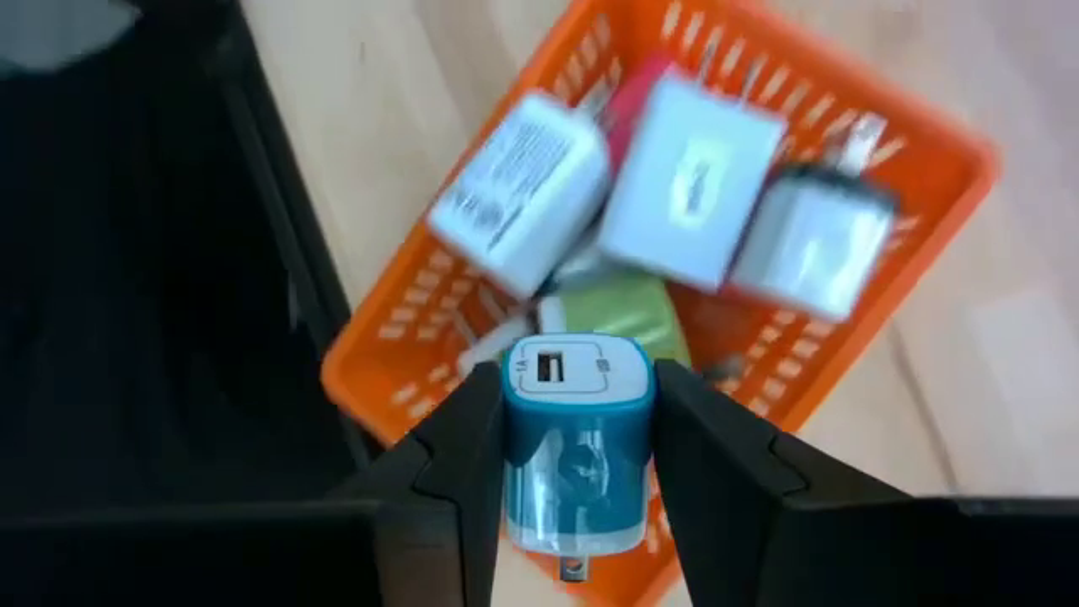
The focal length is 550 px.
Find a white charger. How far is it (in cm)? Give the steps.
Location: (515, 209)
Edge pixels: (473, 262), (589, 117)
Size in the image = sqrt((589 - 473)^2 + (262 - 117)^2) = 186 px
True size: about 5.0 cm
Distance from the camera = focal length * true size / size in the image = 550 * 5.0 / 186 = 14.8 cm
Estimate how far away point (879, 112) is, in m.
0.145
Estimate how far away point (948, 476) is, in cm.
19.0
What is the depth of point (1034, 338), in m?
0.184
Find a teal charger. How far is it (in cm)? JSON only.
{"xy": [579, 376], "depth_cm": 10.2}
